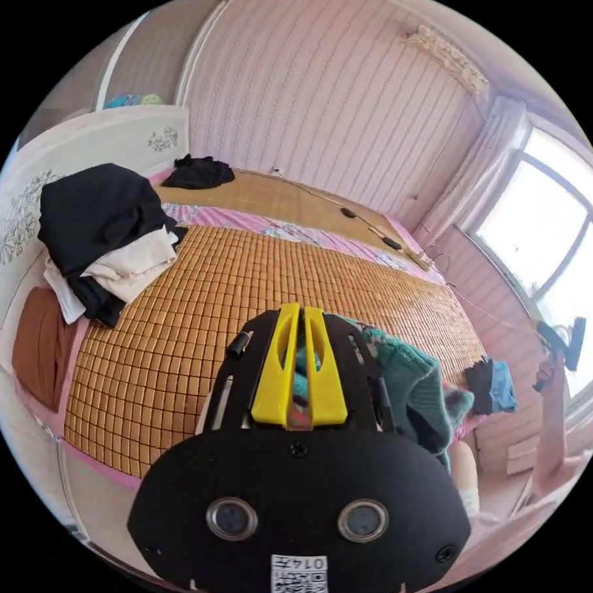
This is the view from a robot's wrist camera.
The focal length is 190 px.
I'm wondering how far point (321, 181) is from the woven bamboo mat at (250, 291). Roughly 1420 millimetres.
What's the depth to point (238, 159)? Depth: 1273 millimetres.
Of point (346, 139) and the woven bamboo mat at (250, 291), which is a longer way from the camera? Point (346, 139), by depth.
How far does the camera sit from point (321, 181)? Roughly 1478 millimetres from the viewpoint.
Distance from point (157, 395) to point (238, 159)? About 1678 millimetres.
